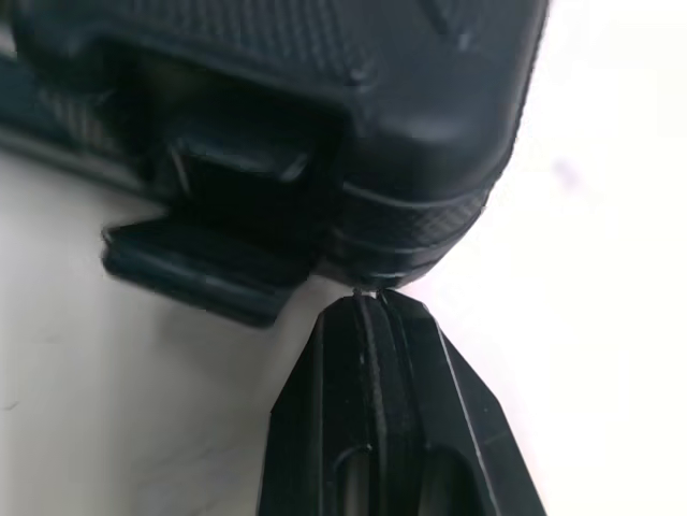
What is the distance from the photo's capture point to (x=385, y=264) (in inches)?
2.67

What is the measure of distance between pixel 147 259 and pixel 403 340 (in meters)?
0.042

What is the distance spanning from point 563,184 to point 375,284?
3.52 inches

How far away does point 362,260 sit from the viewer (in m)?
0.068

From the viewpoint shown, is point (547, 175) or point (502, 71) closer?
point (502, 71)

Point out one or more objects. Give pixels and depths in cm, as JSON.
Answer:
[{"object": "latch", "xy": [205, 269], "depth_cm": 6.3}]

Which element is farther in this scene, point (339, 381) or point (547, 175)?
point (547, 175)

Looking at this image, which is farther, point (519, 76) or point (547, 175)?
point (547, 175)

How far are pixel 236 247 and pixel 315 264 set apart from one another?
0.044 feet

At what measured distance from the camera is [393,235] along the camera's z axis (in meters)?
0.061

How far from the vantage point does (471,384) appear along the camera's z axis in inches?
2.48

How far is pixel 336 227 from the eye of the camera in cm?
6.2

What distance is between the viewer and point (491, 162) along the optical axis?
2.18 inches

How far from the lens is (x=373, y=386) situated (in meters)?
0.060

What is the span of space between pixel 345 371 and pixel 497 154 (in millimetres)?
37

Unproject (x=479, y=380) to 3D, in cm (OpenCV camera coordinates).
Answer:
(2.1, 1.9, 6.4)

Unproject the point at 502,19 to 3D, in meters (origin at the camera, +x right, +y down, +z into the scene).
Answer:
(0.021, -0.032, 0.055)

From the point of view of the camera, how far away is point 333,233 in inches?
2.48
